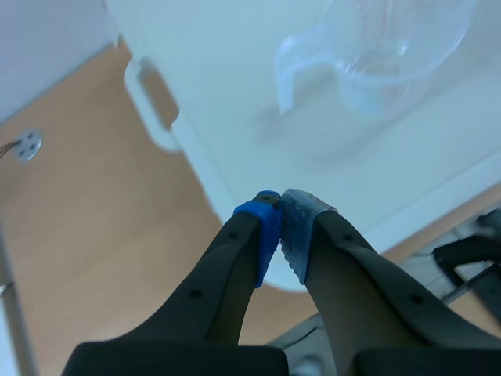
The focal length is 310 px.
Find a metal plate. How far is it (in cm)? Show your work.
Location: (30, 139)
Opposite edges: (23, 161), (33, 129)
Size in the image = sqrt((33 - 23)**2 + (161 - 129)**2) = 34 px
Real size ~ 7.5 cm
Distance = focal length * real size / size in the image = 310 * 7.5 / 34 = 68.4 cm
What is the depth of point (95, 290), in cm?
53.8
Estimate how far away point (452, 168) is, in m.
0.262
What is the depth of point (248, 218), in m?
0.107
